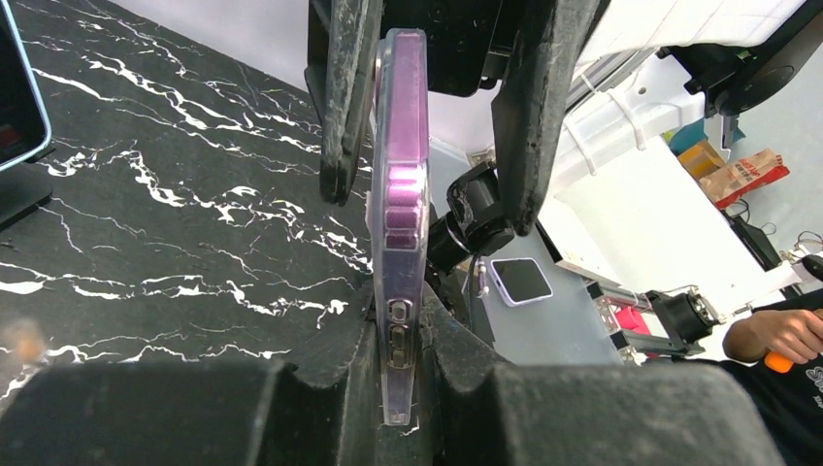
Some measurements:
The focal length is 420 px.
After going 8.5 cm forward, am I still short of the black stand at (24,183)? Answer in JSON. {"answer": true}
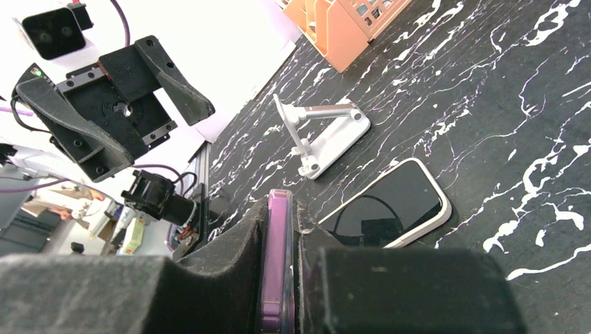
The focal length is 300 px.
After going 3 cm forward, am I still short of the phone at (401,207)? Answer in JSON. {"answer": true}
